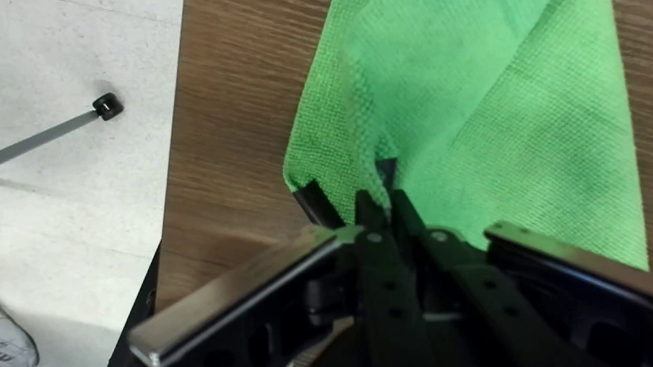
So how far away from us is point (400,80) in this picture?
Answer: 182mm.
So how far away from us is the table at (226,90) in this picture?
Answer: 210mm.
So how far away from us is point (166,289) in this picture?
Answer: 266mm.
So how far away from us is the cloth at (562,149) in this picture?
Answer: 200mm.
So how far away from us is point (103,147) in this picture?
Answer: 1062mm.
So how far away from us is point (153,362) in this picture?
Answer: 81mm.
